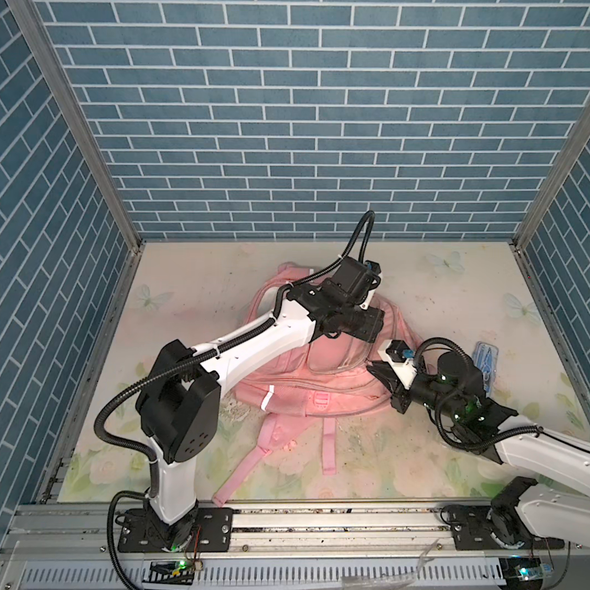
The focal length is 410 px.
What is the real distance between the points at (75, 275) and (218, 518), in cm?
63.0
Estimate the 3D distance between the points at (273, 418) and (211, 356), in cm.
41.9
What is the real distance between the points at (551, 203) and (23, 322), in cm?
130.7
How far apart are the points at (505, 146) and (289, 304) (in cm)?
77.2
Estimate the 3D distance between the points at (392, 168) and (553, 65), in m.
0.41
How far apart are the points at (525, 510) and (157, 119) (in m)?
1.07
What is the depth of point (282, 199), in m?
1.15
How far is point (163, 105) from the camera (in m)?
0.94
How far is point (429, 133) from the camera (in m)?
1.00
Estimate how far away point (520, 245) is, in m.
1.26
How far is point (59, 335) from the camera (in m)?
0.91
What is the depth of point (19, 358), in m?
0.78
